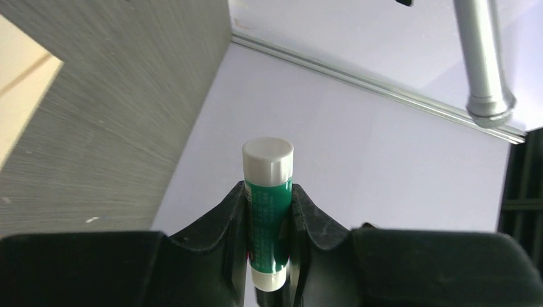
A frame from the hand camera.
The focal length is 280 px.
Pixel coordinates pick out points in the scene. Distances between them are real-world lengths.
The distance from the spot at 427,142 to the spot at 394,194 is 196 millimeters.
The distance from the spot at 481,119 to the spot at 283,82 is 564 millimeters.
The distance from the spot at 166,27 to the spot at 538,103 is 887 millimeters.
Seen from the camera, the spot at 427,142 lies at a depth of 832 millimeters.
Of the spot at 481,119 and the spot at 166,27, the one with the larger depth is the spot at 166,27.
